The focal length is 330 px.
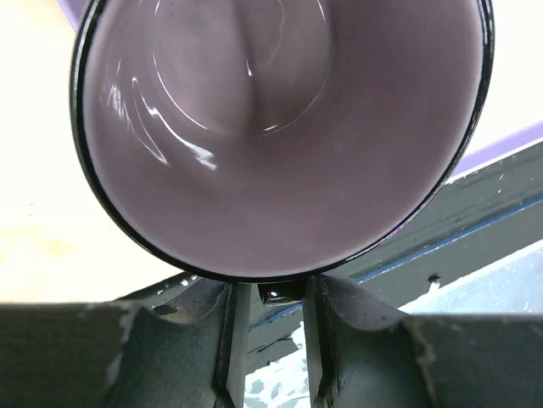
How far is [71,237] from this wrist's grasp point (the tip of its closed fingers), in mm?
102

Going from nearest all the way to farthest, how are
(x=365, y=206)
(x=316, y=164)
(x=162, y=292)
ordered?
1. (x=365, y=206)
2. (x=316, y=164)
3. (x=162, y=292)

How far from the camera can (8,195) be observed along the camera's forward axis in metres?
0.14

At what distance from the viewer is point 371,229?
0.10 metres

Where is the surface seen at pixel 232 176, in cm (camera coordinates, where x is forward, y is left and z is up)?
(12.3, 1.6, 1.0)

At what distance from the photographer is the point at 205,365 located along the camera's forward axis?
0.06 m

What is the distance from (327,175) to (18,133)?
0.12 m

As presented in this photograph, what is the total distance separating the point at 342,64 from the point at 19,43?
0.385ft

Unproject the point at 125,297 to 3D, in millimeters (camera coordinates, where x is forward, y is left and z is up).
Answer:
(191, 87, -54)

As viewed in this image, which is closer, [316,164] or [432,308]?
[316,164]

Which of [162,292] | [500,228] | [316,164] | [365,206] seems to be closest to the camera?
[365,206]

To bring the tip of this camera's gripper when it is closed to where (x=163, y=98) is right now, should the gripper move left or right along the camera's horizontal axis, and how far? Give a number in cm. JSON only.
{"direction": "left", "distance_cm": 4.1}

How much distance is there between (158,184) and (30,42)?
0.08 meters

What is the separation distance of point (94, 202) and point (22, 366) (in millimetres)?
141

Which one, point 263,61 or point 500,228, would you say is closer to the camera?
point 263,61

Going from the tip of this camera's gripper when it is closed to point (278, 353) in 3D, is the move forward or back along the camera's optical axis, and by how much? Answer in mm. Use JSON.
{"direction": "forward", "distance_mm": 110}

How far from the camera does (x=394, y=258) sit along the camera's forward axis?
0.25m

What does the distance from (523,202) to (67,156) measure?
1.046 ft

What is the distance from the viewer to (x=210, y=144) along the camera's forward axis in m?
0.13

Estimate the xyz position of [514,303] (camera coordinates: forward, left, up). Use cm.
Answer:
(35.3, -25.7, -10.6)

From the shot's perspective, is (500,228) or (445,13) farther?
(500,228)

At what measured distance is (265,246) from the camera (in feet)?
0.33

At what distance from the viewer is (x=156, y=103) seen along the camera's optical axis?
111mm

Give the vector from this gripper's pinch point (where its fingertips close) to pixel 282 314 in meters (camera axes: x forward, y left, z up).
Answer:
(0.089, -0.004, -0.059)

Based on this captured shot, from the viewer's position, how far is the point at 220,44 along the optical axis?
127mm

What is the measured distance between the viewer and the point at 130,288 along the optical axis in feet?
0.62

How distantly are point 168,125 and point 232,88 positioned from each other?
0.115ft
